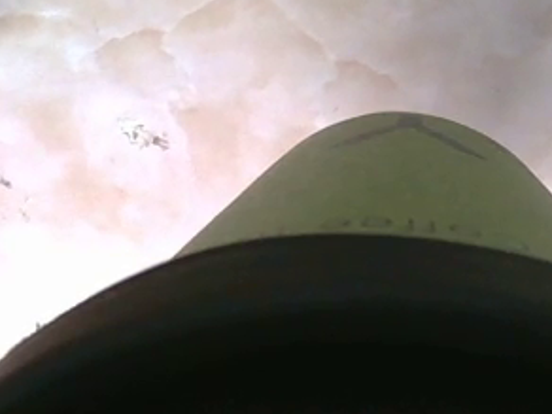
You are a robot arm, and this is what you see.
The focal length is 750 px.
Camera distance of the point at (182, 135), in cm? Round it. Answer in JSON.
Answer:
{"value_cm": 24}
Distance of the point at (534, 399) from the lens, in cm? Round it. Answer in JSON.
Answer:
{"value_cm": 6}
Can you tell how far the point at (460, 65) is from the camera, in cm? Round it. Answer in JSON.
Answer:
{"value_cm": 21}
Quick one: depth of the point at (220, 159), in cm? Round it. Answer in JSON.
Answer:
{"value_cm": 23}
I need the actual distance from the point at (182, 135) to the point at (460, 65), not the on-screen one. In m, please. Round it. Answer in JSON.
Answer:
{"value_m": 0.09}
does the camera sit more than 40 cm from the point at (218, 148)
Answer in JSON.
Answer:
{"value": false}
